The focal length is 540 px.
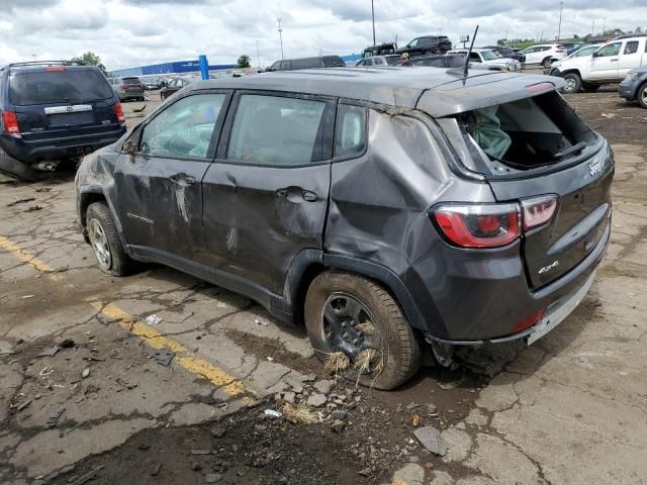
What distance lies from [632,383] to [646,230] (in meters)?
2.97

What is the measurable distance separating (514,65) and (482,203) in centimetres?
2686

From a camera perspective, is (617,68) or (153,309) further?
(617,68)

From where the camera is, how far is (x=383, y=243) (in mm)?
2672

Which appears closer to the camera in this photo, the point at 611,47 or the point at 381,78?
the point at 381,78

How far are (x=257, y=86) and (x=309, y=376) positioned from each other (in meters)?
1.83

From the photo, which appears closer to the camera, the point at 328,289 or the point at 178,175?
the point at 328,289

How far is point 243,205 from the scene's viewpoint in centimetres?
332

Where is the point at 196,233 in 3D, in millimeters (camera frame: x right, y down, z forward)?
(-876, -59, 3736)

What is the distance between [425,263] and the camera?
255cm

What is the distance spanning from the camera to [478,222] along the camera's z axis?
7.94 ft

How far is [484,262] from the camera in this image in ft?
8.07

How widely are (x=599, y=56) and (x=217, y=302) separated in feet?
62.5

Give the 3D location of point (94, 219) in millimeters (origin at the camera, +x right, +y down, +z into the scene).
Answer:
(-2062, -205, 4871)

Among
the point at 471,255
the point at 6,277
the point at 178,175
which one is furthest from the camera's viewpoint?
the point at 6,277

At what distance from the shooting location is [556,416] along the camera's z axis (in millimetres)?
2816

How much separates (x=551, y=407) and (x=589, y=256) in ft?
2.89

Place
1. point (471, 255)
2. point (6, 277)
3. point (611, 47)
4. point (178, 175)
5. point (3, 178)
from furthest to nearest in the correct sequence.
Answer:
1. point (611, 47)
2. point (3, 178)
3. point (6, 277)
4. point (178, 175)
5. point (471, 255)

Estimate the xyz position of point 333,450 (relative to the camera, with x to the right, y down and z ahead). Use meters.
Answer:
(0.05, 1.02, 2.65)

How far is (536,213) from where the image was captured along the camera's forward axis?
2523 millimetres

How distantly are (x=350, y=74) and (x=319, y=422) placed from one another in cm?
205

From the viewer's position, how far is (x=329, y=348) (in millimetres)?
3236

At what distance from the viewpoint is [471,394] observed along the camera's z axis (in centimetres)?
304
